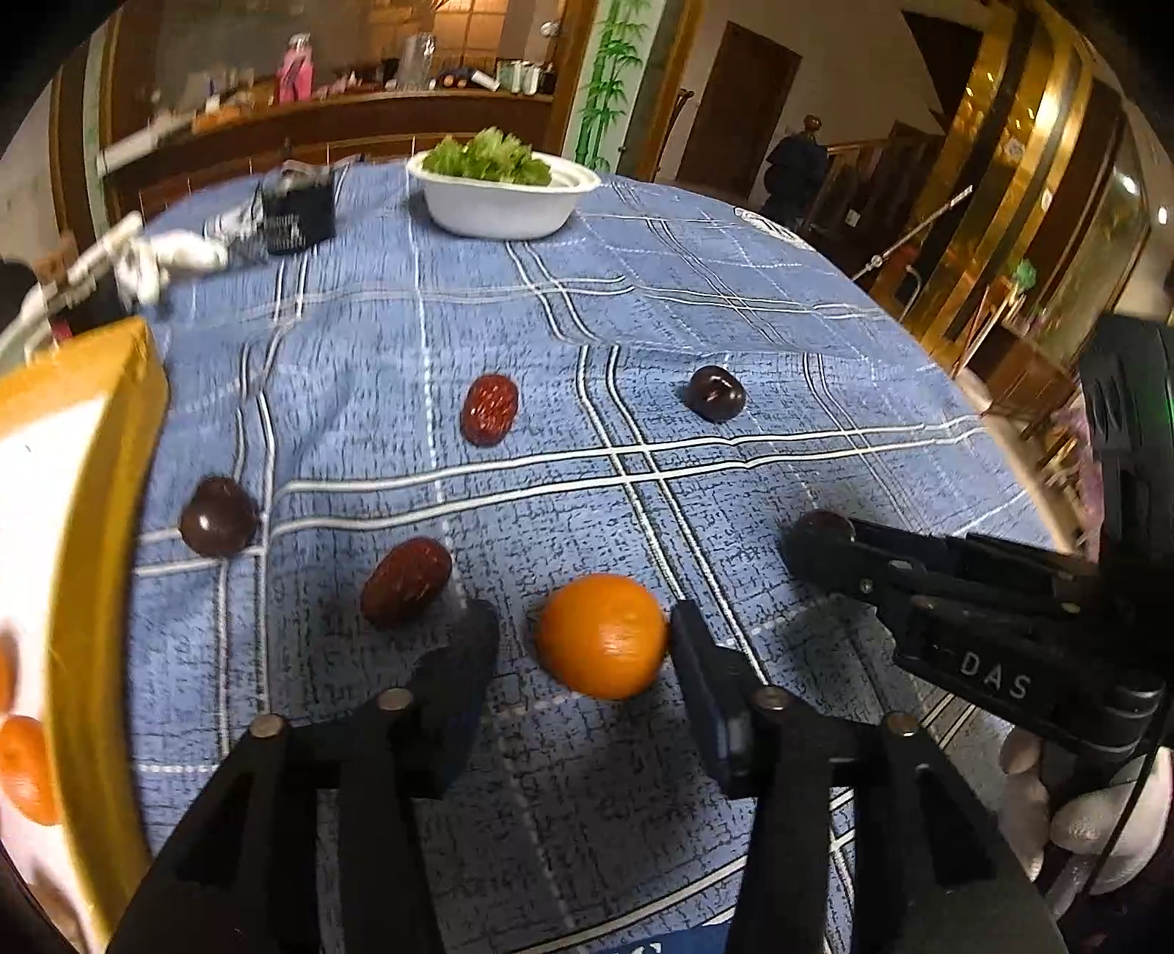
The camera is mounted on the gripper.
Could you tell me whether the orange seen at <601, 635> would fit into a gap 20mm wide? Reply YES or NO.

NO.

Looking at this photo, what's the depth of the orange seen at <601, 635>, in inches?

4.2in.

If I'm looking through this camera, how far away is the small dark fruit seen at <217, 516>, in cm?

10.8cm.

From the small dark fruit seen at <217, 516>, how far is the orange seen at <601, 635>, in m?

0.124m.

